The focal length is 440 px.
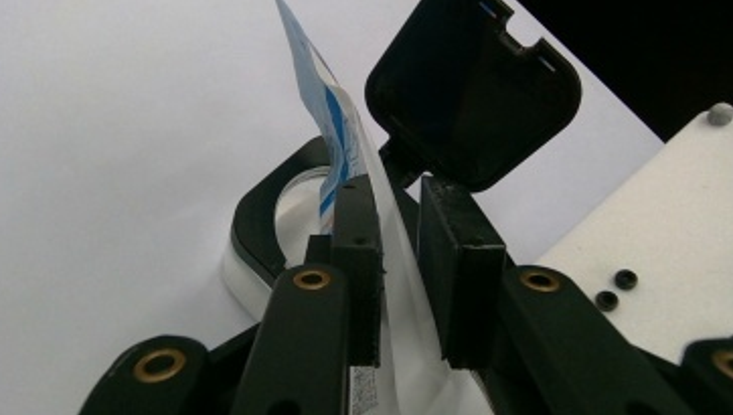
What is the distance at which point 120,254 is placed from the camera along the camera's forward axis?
22.6 cm

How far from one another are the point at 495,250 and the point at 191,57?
0.274 metres

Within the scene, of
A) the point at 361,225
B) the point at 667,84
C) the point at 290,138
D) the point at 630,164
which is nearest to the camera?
the point at 361,225

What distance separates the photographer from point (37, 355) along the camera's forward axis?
197 millimetres

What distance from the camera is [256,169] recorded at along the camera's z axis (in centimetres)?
27.4

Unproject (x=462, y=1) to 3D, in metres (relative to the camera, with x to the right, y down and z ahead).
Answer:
(0.035, -0.076, 0.162)

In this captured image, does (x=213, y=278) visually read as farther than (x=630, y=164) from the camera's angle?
No

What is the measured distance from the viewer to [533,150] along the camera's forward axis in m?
0.177

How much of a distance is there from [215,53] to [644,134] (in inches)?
16.02

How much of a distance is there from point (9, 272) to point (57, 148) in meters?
0.070

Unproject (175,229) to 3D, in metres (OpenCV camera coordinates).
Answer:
(-0.107, 0.012, 0.242)

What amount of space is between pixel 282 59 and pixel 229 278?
167 millimetres

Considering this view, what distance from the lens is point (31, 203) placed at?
0.220m

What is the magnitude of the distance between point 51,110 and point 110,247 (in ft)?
0.295

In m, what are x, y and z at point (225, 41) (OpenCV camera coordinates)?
(-0.099, -0.116, 0.304)

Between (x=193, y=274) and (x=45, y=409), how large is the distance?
0.086m

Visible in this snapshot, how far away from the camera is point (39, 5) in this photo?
265 mm

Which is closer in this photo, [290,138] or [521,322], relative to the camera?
[521,322]

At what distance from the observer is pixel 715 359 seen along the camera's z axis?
6.2 centimetres

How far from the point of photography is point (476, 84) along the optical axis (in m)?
0.174

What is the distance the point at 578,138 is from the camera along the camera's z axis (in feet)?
1.313

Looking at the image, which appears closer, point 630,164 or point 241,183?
point 241,183

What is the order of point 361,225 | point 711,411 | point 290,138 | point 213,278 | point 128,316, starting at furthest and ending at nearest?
point 290,138 → point 213,278 → point 128,316 → point 361,225 → point 711,411
